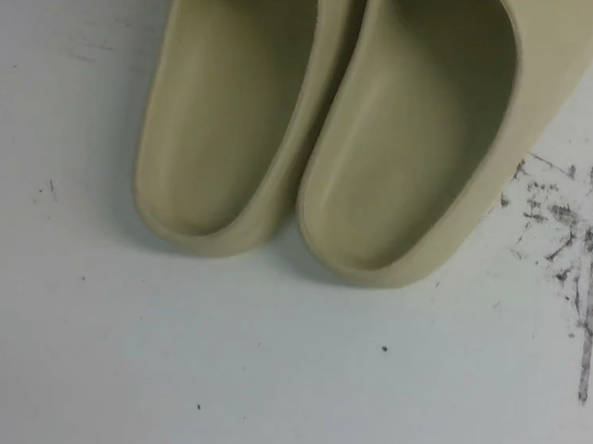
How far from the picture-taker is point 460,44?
1.186ft

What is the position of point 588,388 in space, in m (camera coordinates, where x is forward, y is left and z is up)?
(0.332, -0.141, -0.081)

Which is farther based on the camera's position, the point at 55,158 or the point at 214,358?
the point at 55,158

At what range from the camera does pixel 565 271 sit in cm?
34.9

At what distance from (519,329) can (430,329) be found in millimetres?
46

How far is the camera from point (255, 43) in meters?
0.408

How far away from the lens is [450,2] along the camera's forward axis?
1.175 ft

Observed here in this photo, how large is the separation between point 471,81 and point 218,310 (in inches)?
7.43

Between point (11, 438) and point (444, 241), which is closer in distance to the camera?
point (444, 241)

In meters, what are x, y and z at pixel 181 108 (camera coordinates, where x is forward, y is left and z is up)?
(0.406, 0.061, 0.062)

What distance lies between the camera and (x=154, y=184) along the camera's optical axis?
0.406 m

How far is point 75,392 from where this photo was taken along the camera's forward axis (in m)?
0.437

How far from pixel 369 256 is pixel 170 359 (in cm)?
13.7

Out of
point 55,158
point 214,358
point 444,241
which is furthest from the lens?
point 55,158

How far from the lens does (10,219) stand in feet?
1.591

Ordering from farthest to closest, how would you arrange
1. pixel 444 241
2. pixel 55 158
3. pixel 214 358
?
pixel 55 158
pixel 214 358
pixel 444 241

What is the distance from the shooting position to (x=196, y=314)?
42.0 cm

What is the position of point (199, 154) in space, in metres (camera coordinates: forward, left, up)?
(0.405, 0.052, 0.037)

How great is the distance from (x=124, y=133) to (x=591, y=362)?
1.012 ft

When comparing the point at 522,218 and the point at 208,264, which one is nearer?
the point at 522,218

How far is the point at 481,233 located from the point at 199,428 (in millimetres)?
188

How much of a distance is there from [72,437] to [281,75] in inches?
9.41

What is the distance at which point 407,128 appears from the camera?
1.226 ft
